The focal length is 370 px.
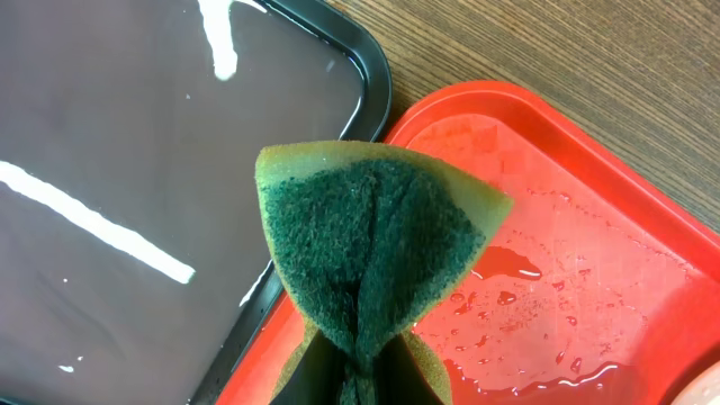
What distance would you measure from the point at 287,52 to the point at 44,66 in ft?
0.349

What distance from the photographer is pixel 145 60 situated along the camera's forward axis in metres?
0.159

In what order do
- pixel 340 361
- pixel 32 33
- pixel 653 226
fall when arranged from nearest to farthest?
pixel 340 361, pixel 32 33, pixel 653 226

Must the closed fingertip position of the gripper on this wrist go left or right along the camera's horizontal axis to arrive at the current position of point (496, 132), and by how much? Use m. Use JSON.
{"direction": "right", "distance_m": 0.066}

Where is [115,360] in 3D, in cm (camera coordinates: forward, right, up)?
(20.2, -13.7, -8.8)

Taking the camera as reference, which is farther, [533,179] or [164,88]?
[533,179]

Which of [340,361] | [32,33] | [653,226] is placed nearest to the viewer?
[340,361]

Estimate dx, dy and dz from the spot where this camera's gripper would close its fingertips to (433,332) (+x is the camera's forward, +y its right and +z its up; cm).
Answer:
(11.1, 4.2, -4.0)

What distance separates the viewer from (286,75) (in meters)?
0.164

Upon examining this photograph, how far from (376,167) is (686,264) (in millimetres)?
219

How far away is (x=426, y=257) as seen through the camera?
7.5 centimetres

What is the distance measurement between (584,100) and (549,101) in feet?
0.057

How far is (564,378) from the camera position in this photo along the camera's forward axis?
0.220m

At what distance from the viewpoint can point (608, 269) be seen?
0.200 m

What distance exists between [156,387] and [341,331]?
195mm

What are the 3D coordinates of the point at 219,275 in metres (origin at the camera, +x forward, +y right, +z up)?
(0.190, -0.074, -0.038)

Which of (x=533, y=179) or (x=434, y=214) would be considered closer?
(x=434, y=214)

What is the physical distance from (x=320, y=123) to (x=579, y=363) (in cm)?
20.7

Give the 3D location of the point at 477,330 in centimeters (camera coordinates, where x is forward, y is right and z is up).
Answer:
(20.7, 6.6, -7.2)

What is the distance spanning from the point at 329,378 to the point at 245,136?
13.4cm

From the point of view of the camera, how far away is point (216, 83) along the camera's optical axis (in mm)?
163

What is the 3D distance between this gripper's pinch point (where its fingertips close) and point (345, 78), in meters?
0.114

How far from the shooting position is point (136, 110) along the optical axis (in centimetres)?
16.5

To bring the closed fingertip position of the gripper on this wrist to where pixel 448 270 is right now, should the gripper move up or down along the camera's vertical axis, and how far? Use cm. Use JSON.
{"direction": "up", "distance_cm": 2.0}

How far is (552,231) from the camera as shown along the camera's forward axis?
7.54 inches

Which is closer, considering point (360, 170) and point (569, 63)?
point (360, 170)

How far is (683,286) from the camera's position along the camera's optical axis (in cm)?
20.5
